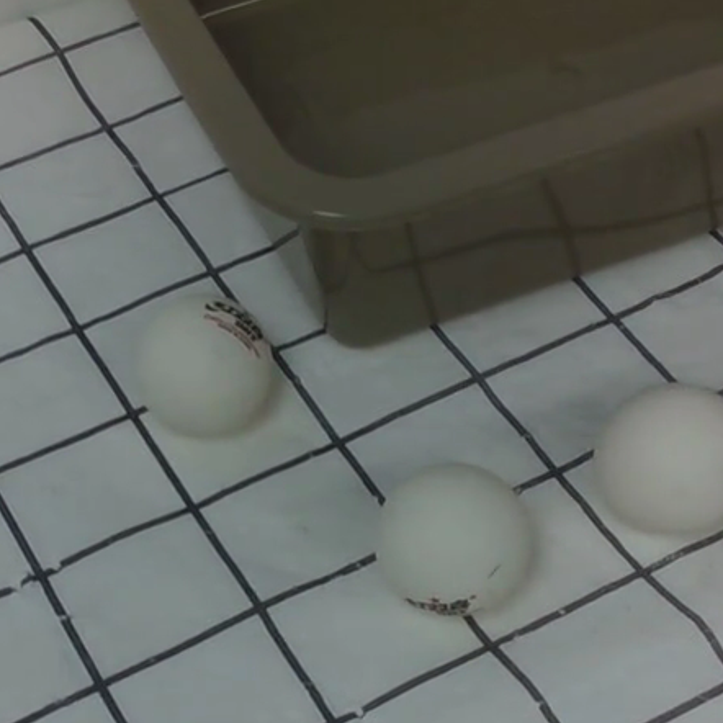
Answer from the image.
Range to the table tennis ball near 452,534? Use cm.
37.6

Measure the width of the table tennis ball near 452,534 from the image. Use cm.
3.9

